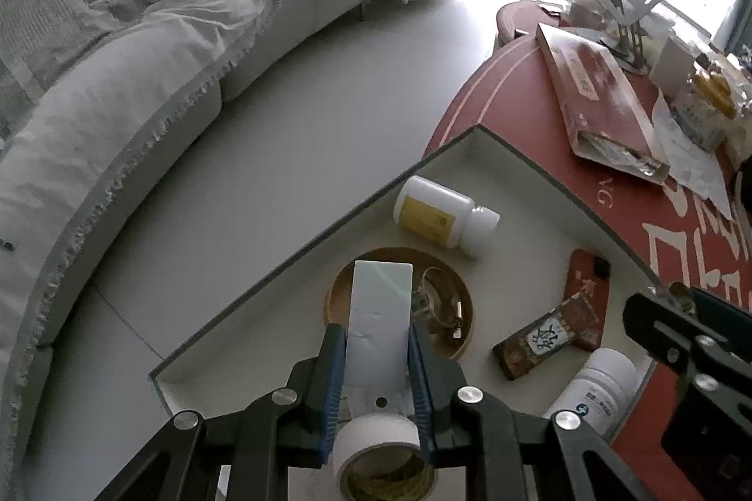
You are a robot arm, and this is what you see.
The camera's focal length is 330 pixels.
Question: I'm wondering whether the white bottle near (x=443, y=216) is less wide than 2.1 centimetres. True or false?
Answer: false

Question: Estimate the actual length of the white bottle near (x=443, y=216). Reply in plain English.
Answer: The real-world length of the white bottle near (x=443, y=216) comes to approximately 6.1 centimetres.

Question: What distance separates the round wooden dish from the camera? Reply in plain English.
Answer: From the viewpoint of this photo, the round wooden dish is 17.8 centimetres away.

